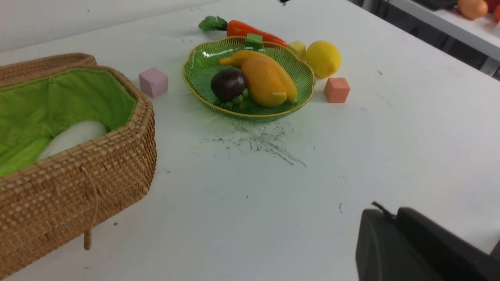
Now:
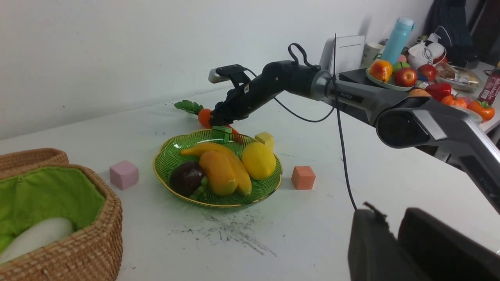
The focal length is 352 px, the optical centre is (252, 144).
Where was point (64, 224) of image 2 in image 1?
[98, 127]
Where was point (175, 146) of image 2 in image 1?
[204, 54]
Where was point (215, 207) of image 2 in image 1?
[246, 117]
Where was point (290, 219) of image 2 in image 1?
[321, 132]
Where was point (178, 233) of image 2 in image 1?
[209, 141]
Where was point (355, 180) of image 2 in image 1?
[392, 94]
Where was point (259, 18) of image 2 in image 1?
out of view
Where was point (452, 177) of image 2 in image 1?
[498, 94]
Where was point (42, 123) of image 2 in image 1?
[68, 28]
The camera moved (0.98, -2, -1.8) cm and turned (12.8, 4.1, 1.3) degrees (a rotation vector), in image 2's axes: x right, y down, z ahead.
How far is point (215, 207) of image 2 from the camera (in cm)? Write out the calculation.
Match in image 1: (246, 117)
Lens distortion: small
Without the rotation = (246, 117) rotated by (-12.8, -4.1, -1.3) degrees = (221, 197)
Disparity in y = 197 − 207 = -10 px
Pixels from centre = 197 − 144 = 53 px
Depth = (focal length × move down − pixels from centre × move ahead) ÷ disparity = (352 × (-2) − 53 × (-1.8)) ÷ (-10) = (-704 − (-95.4)) ÷ (-10) = -608.6 ÷ (-10) = 60.9 cm
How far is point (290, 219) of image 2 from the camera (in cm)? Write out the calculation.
Match in image 1: (321, 132)
Lens distortion: small
Without the rotation = (321, 132) rotated by (-12.8, -4.1, -1.3) degrees = (297, 210)
Disparity in y = 210 − 219 = -9 px, too small to triangulate
Depth by eye ≈ 64.0 cm
